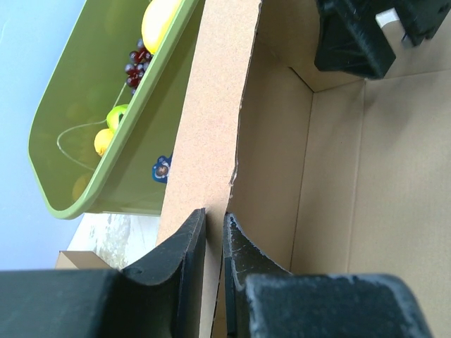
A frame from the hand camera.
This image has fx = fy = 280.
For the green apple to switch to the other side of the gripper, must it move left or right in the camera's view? right
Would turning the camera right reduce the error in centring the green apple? no
